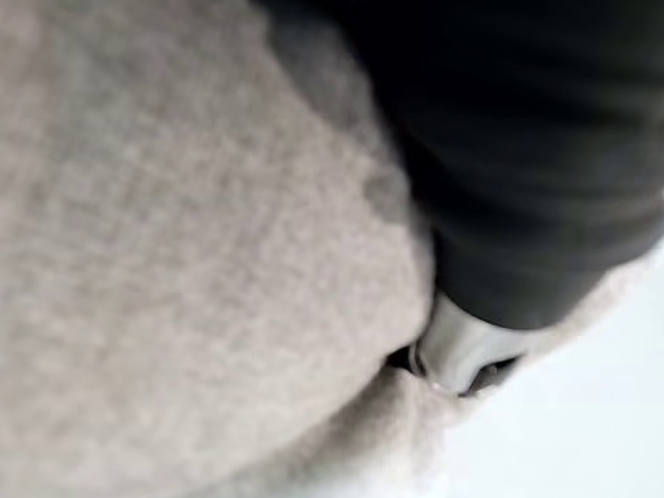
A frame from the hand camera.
Operator: Say the depth of the surface at (204,476).
a. 0.061 meters
b. 0.597 meters
c. 0.130 meters
d. 0.279 meters
Robot: a.
Operator: Which is farther from the spot the photo was taken from, the surface at (291,327) or the surface at (433,388)?
a. the surface at (433,388)
b. the surface at (291,327)
Robot: a.
Operator: what depth is the surface at (636,267) at
a. 0.073 meters
b. 0.050 meters
c. 0.035 meters
Robot: a.
Operator: Less than 0.04 meters between the lens and the surface at (404,223)?
a. No
b. Yes
Robot: a.
Operator: I'd like to know the distance between the surface at (516,185) and the surface at (404,223).
Robot: 0.019 meters
Operator: what is distance of the surface at (516,185) to the camera
a. 0.034 meters
b. 0.059 meters
Robot: b.
